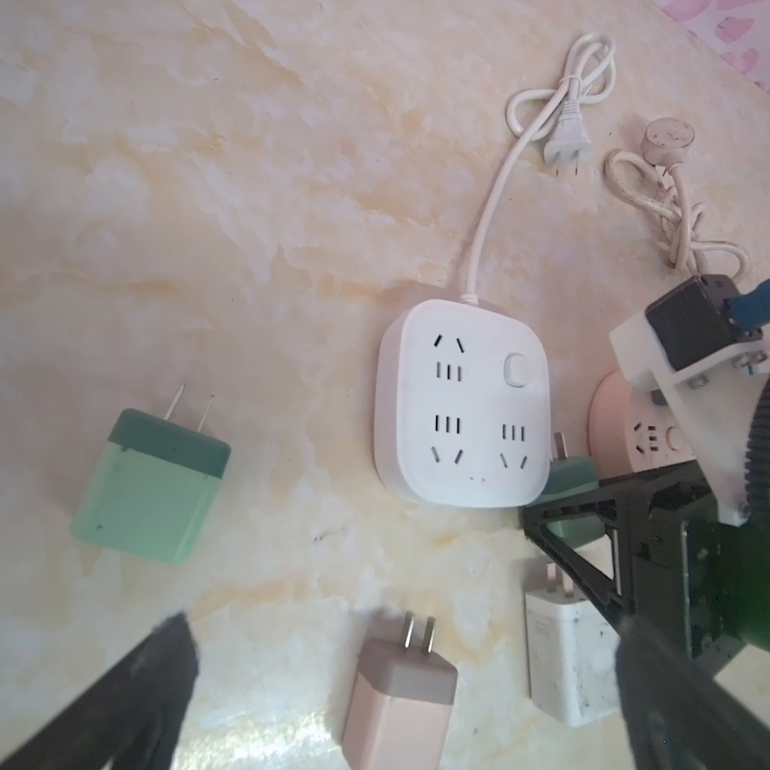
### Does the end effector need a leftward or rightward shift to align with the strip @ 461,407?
Right

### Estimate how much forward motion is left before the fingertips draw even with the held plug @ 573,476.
14.5 cm

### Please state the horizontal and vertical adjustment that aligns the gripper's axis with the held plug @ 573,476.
Right: 10.3 cm, down: 6.7 cm

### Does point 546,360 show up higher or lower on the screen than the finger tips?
Higher

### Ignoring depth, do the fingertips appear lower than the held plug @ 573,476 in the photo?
Yes

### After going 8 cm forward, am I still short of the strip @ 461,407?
Yes

